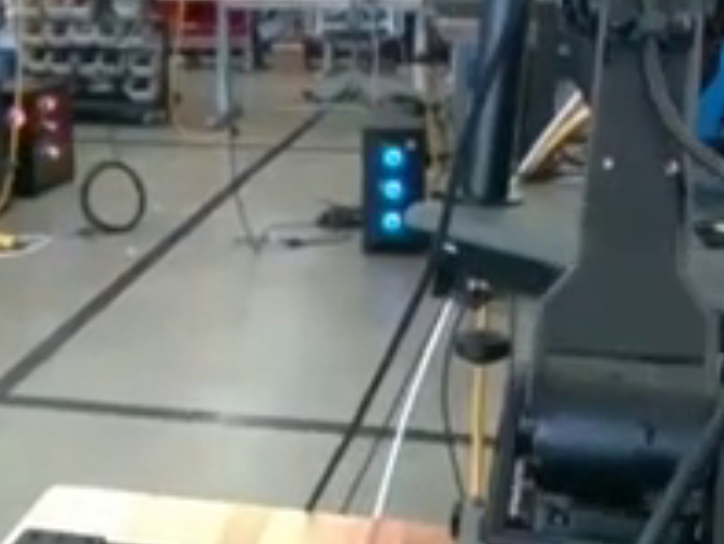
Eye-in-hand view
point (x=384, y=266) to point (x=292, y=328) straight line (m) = 0.72
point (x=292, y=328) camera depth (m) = 3.65
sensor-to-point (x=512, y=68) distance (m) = 1.15
